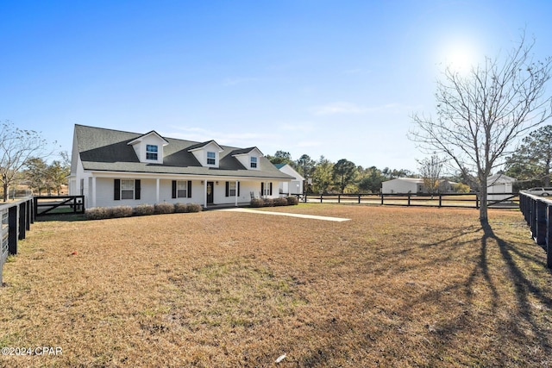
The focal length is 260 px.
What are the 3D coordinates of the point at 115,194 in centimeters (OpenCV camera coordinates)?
(-945, 61, 1541)

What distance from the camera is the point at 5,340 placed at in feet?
8.91

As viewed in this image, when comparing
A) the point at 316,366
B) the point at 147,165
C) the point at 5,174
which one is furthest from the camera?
the point at 5,174

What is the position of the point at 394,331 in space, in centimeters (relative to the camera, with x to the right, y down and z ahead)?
(132, 164, 292)

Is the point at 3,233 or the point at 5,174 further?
the point at 5,174

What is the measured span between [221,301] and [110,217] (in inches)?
464

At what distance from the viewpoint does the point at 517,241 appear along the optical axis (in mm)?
7273

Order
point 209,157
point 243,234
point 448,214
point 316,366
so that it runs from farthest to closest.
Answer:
point 209,157 → point 448,214 → point 243,234 → point 316,366

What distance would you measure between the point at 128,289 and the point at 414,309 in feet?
13.6

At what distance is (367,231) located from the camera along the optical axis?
8.98m

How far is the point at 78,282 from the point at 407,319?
197 inches

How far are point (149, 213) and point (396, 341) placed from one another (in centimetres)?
1393

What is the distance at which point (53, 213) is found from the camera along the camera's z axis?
1382cm

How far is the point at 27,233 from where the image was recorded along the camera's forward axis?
27.4ft

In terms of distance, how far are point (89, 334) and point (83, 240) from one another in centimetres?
596

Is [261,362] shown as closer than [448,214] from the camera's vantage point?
Yes

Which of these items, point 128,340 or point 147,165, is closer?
point 128,340

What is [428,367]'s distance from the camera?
234 centimetres

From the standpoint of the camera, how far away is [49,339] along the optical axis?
2.74 m

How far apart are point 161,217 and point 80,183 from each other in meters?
8.20

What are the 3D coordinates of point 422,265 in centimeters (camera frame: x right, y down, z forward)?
(292, 164, 524)

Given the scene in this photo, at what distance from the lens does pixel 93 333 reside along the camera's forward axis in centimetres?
286

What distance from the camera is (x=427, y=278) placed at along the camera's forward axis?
14.9 ft
